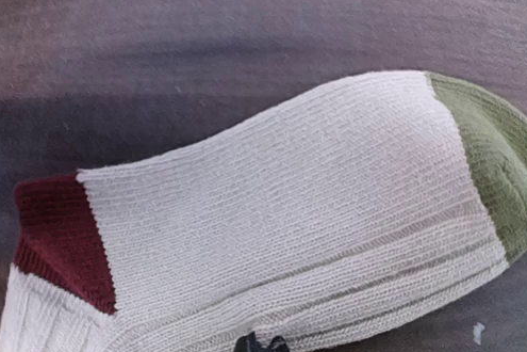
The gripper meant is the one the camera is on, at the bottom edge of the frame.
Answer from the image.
How far must you still advance to be level with the sock seen at 363,203?
about 2.2 cm

Move the end effector until it points at the sock seen at 363,203 — how far in each direction, sideways and vertical?
2.8 cm right, then 3.6 cm up

